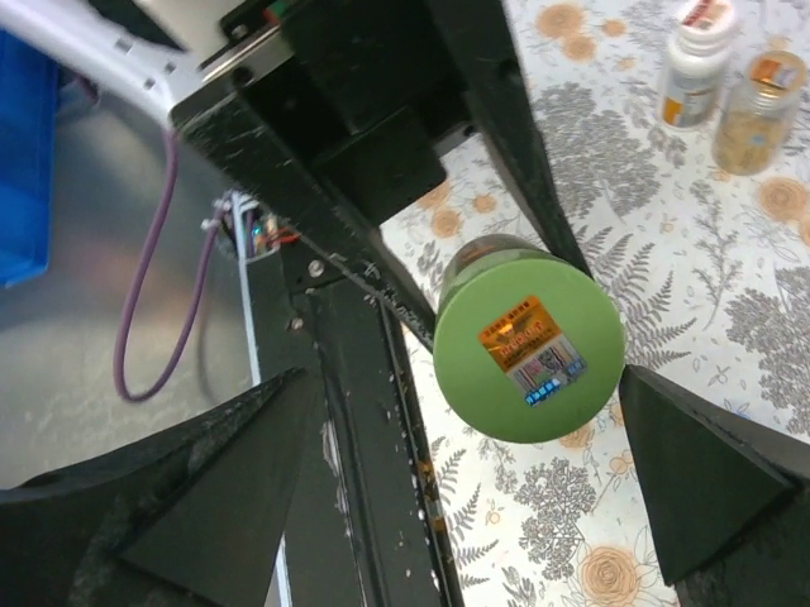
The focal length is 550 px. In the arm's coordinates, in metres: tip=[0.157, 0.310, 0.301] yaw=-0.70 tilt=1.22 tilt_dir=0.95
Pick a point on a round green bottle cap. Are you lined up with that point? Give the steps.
Round green bottle cap: pixel (528, 335)
Going straight down, the gripper lands at: (553, 457)
Error right in the picture ≈ 0.018 m (measured parallel to the ground, though from here the point appears left of the landing spot)
Error up in the picture ≈ 0.008 m
Picture right, in the arm's axes = (cos(yaw), sin(yaw)) = (cos(-0.70), sin(-0.70)) = (0.765, -0.644)
Picture up, in the arm's axes = (-sin(yaw), cos(yaw)) = (0.644, 0.765)
Move = error right × picture right + error up × picture up = 0.018 × (0.765, -0.644) + 0.008 × (0.644, 0.765) = (0.019, -0.005) m
Target = tip + move = (0.157, 0.310) + (0.019, -0.005) = (0.176, 0.305) m
Distance to move = √(0.019² + (-0.005)²) = 0.01965 m
Lined up (within 0.02 m)? 0.01965 < 0.02, so yes
